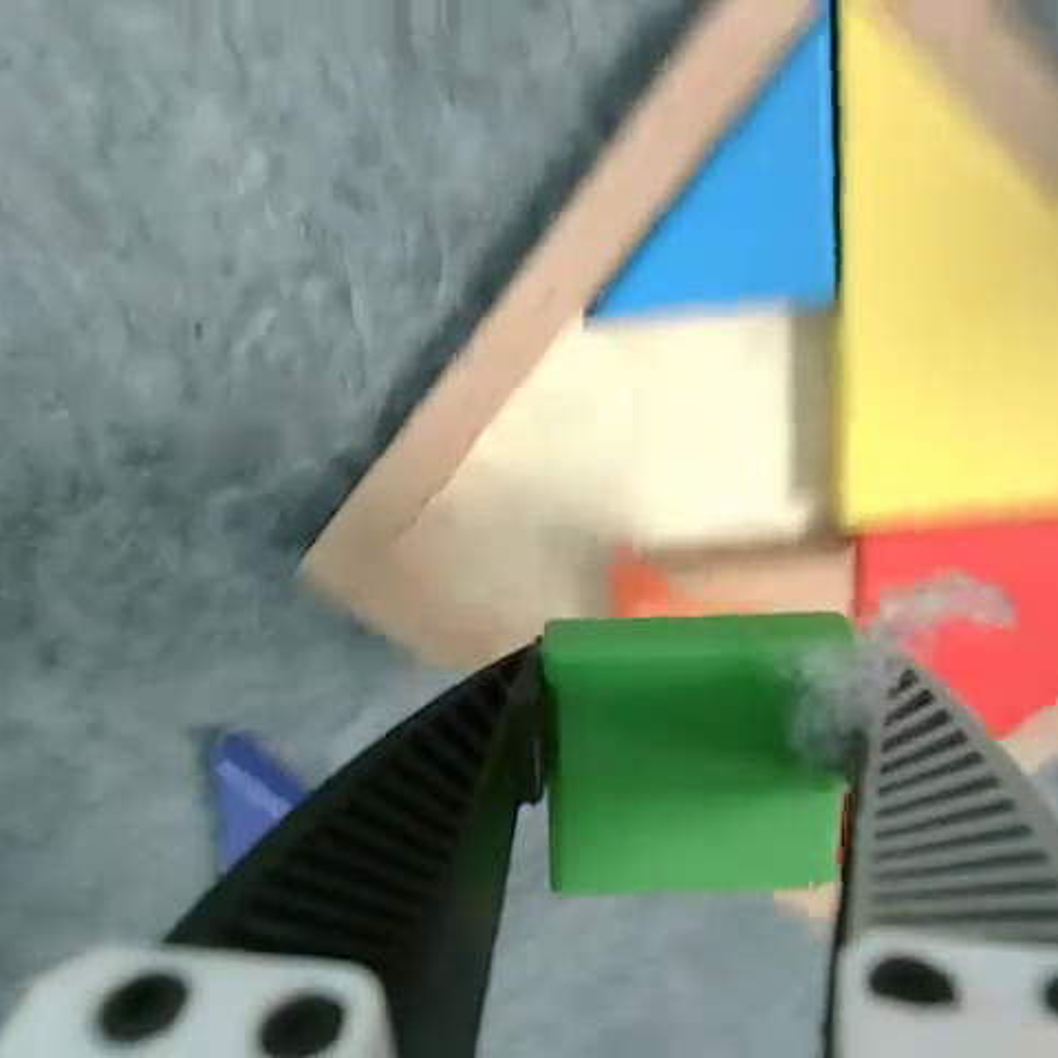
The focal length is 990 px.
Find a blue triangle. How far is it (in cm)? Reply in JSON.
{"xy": [746, 236], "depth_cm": 13.2}
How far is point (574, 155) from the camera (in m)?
0.137
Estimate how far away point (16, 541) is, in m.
0.168
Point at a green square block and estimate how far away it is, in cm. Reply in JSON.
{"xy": [682, 787], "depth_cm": 12.5}
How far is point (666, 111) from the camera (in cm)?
12.6
